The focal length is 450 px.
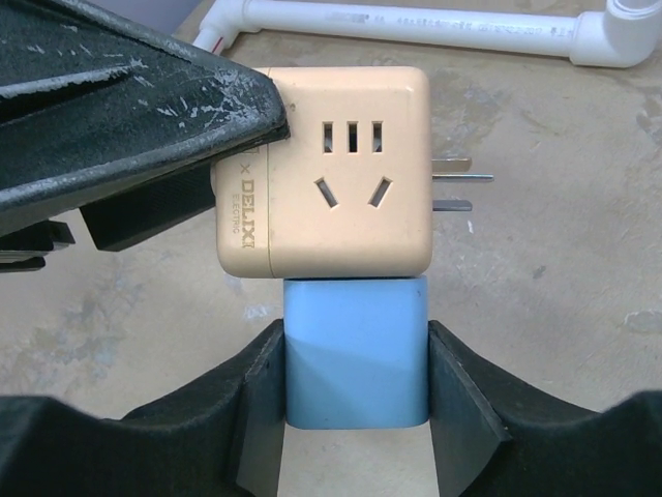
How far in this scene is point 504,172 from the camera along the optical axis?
29.8cm

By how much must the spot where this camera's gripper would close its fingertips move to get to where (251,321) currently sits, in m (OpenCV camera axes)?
(-0.065, 0.024, 0.176)

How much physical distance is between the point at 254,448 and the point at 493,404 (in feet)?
0.164

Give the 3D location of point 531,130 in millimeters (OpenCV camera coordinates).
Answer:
(139, -82, 303)

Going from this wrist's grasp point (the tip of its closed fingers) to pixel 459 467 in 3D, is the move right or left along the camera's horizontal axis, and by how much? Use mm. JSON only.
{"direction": "right", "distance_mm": 18}

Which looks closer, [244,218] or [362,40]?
[244,218]

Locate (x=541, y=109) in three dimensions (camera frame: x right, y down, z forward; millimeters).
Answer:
(149, -98, 307)

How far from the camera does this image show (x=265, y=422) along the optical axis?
0.103 metres

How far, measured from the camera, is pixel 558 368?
23.7 centimetres

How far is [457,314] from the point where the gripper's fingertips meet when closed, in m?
0.141

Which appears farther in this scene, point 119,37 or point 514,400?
point 119,37

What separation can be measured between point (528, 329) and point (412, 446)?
0.094m

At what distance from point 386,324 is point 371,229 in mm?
27

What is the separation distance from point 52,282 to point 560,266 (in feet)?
1.372

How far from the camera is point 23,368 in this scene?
387 millimetres

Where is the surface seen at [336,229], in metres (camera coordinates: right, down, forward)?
(0.002, -0.005, 0.112)

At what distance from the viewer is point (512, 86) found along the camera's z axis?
1.062 feet

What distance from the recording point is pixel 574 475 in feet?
0.157

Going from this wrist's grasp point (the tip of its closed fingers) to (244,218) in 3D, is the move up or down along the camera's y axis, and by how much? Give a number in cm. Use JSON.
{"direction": "up", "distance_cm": 3.6}

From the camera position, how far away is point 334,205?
11.3cm

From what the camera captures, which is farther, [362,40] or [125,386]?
[362,40]

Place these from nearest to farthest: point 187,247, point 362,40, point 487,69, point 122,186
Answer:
point 122,186
point 487,69
point 187,247
point 362,40

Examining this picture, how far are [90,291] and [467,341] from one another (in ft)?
1.036

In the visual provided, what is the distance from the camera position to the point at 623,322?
234 millimetres

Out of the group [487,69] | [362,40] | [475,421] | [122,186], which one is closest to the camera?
[475,421]

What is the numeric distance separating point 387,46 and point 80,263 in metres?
0.332

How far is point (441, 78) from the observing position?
352mm
